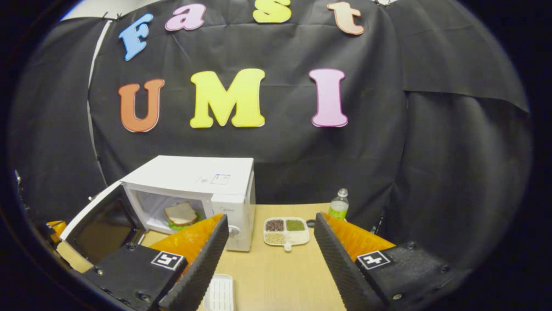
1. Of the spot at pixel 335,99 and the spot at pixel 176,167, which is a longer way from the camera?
the spot at pixel 335,99
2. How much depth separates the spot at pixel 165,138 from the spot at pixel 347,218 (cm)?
about 16.8 cm
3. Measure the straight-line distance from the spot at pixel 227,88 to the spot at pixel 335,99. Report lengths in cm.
about 50.1 cm
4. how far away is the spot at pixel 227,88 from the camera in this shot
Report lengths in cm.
about 73.4 cm
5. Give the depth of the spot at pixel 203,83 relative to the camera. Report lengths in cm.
about 71.4 cm
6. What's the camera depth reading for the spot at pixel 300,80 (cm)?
about 72.5 cm
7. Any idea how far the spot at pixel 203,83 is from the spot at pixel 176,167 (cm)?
about 46.6 cm
